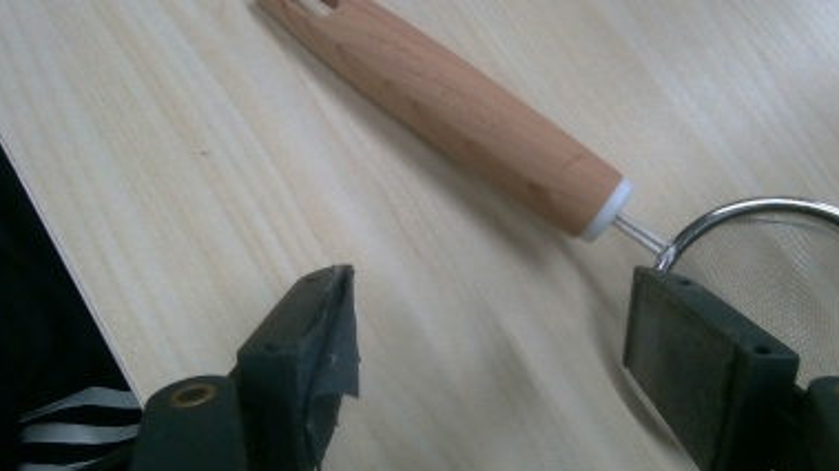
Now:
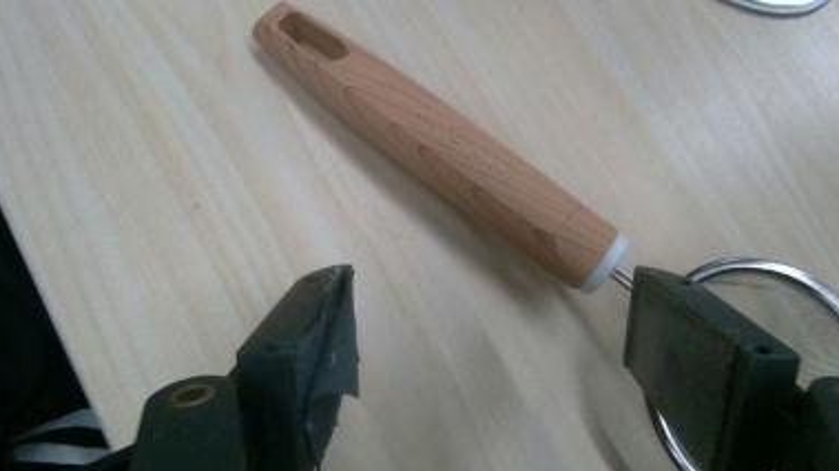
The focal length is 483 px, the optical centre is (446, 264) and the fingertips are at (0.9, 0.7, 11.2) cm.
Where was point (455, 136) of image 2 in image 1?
[446, 89]
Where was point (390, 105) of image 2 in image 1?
[382, 60]
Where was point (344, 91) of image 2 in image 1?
[336, 48]
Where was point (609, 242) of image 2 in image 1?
[610, 189]
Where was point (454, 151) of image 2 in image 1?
[446, 105]
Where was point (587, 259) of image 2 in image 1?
[584, 211]
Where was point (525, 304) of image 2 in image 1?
[527, 255]
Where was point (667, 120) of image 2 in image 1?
[668, 66]
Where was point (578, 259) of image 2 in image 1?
[575, 212]
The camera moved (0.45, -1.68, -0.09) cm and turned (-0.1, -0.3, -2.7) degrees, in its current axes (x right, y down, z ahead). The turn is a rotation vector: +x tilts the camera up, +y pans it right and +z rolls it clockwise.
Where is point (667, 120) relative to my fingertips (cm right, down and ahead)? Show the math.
Match in image 1: (668, 66)
Lens distortion: small
With the camera's turn undone = (668, 66) rotated by (0.1, 0.3, 2.7) degrees = (680, 75)
Parallax in y = 75 - 120 = -45 px
Pixels from centre = 75 - 264 = -189 px
Depth = (focal length × move down - pixels from centre × move ahead) / parallax = (483 × (-1.68) - (-189) × (-0.09)) / (-45) = (-811.44 - 17.01) / (-45) = -828.45 / (-45) = 18.4 cm
Right of the camera = (x - centre x) × depth / focal length = (667 - 446) × 18.4 / 483 = 8.4 cm
Down from the camera = (y - centre y) × depth / focal length = (120 - 264) × 18.4 / 483 = -5.5 cm
Offset = (right, down, depth) - fingertips = (8.4, -5.5, 18.4) - (0.9, 0.7, 11.2) = (7.5, -6.2, 7.2) cm
Would the fingertips close on that exact spot? no
